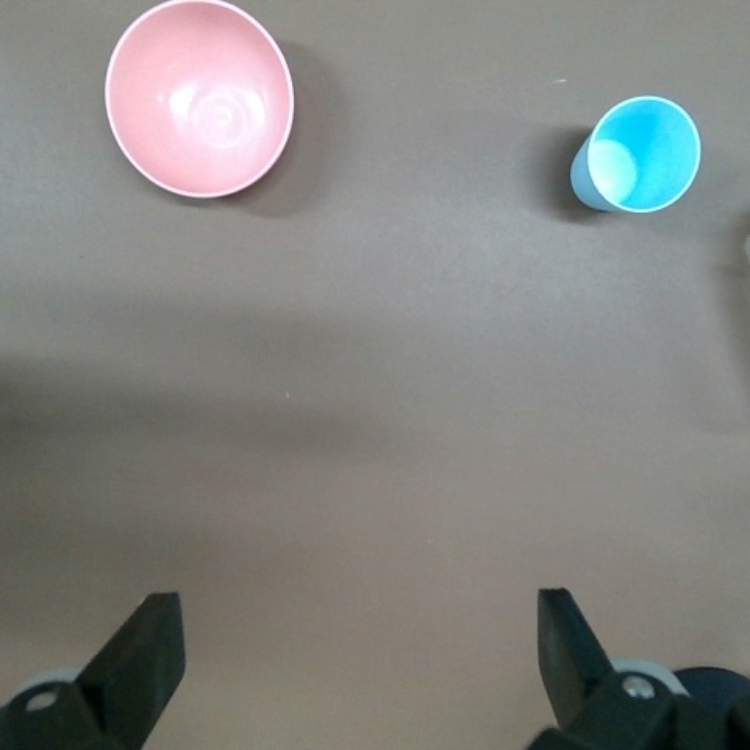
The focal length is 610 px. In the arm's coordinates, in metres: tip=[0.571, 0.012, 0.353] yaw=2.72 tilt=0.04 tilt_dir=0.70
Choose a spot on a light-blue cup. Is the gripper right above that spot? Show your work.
Light-blue cup: at (636, 163)
Spot straight below the gripper: (393, 383)
Gap right in the image: about 0.196 m
Gap up in the image: about 0.176 m
Image right, in the arm's axes = (cos(yaw), sin(yaw)) = (cos(2.72), sin(2.72)) = (-0.912, 0.409)
Image up, in the arm's axes = (-sin(yaw), cos(yaw)) = (-0.409, -0.912)
Move = gap right * image right + gap up * image up = 0.196 * (-0.912, 0.409) + 0.176 * (-0.409, -0.912) = (-0.251, -0.080) m
Target = tip + move = (0.571, 0.012) + (-0.251, -0.080) = (0.320, -0.068) m
Distance to move = sqrt((-0.251)^2 + (-0.080)^2) = 0.263 m
Lined up (within 0.02 m)? 0.263 >= 0.02, so no
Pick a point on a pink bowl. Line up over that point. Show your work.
Pink bowl: at (199, 77)
Spot straight below the gripper: (393, 383)
Gap right in the image: about -0.143 m
Gap up in the image: about 0.241 m
Image right, in the arm's axes = (cos(yaw), sin(yaw)) = (cos(2.72), sin(2.72)) = (-0.912, 0.409)
Image up, in the arm's axes = (-sin(yaw), cos(yaw)) = (-0.409, -0.912)
Move = gap right * image right + gap up * image up = -0.143 * (-0.912, 0.409) + 0.241 * (-0.409, -0.912) = (0.032, -0.278) m
Target = tip + move = (0.571, 0.012) + (0.032, -0.278) = (0.603, -0.266) m
Distance to move = sqrt(0.032^2 + (-0.278)^2) = 0.280 m
Lined up already (within 0.02 m)? 0.280 >= 0.02, so no
